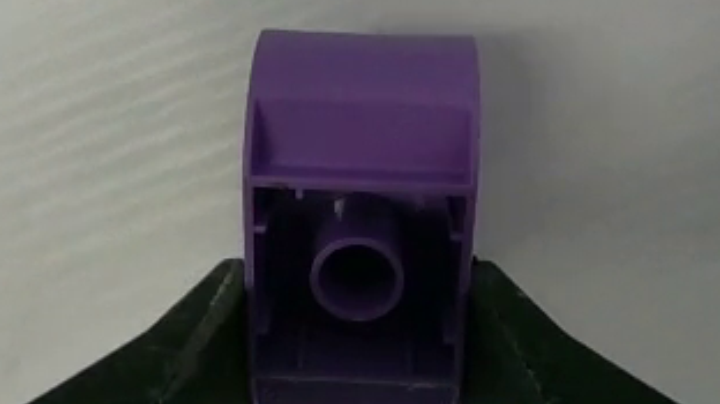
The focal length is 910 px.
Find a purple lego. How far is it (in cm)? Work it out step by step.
Position in the image: (358, 121)
Endpoints: (244, 221), (472, 230)
Size in pixels = √((472 - 244)² + (230 - 221)²) = 228 px
Real size ≈ 3.0 cm
Depth = focal length · real size / size in pixels = 910 · 3.0 / 228 = 12.0 cm
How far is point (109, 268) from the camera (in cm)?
17.6
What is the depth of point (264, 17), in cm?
16.1
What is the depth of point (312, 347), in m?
0.13
